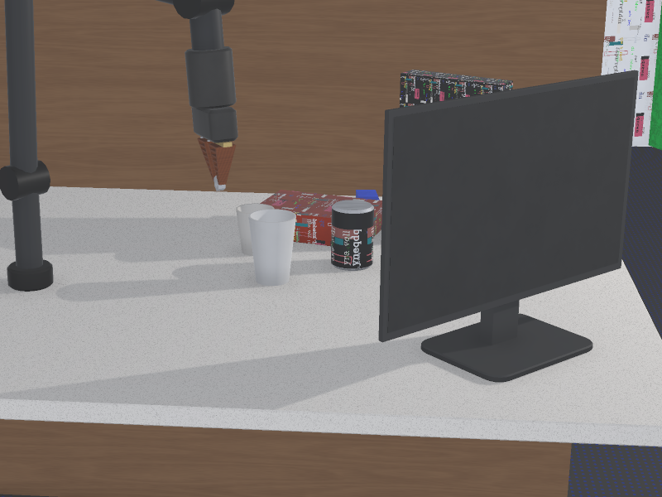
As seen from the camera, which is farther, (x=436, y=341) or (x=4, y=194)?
(x=4, y=194)

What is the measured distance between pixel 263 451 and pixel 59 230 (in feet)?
2.844

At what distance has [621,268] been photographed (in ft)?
7.308

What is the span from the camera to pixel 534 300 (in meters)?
2.067

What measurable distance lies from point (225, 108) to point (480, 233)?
0.395 m

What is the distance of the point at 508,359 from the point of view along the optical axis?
180.1 cm

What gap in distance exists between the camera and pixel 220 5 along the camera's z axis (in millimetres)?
1661

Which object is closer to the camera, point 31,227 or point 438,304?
point 438,304

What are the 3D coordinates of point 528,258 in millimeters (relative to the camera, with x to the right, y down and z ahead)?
(289, 15, 1841)

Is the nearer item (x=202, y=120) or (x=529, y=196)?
(x=202, y=120)

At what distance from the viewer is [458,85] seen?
2.324 m

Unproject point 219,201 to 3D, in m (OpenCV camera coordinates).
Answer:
(-0.230, -0.097, 2.605)

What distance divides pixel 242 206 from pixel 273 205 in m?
0.111

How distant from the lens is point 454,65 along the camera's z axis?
105.74 inches

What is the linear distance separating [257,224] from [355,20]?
2.494 feet

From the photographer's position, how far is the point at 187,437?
2.998 meters

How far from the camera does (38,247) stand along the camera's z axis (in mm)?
2074

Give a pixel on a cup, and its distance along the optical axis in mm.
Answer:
[272, 244], 2085 mm
